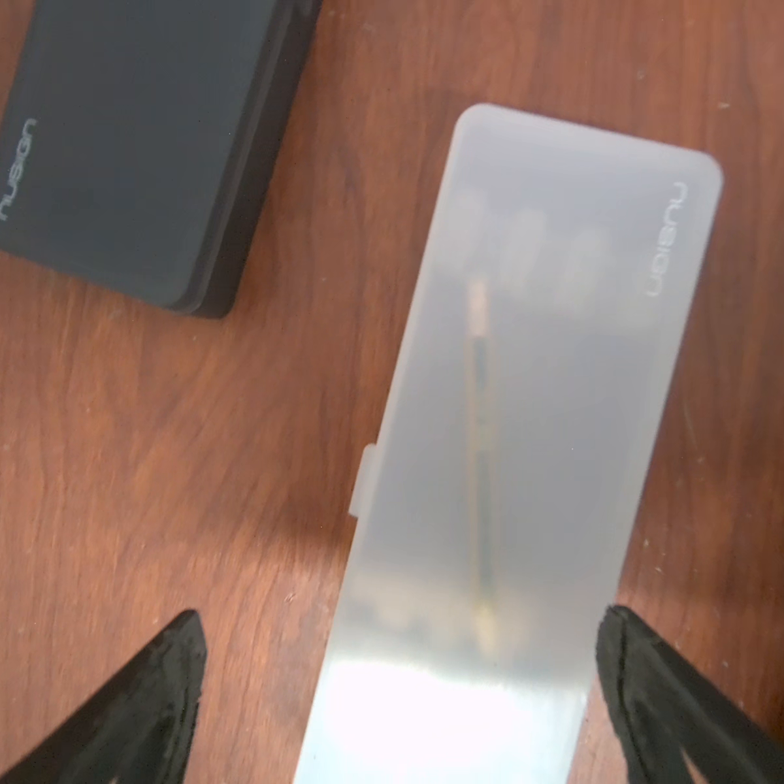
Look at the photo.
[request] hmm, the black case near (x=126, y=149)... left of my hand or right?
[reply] left
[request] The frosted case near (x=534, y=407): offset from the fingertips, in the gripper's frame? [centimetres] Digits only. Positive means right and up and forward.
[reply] (3.4, 3.0, 4.2)
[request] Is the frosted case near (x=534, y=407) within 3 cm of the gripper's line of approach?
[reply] no
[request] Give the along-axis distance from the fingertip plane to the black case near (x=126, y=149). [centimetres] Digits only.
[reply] 7.8
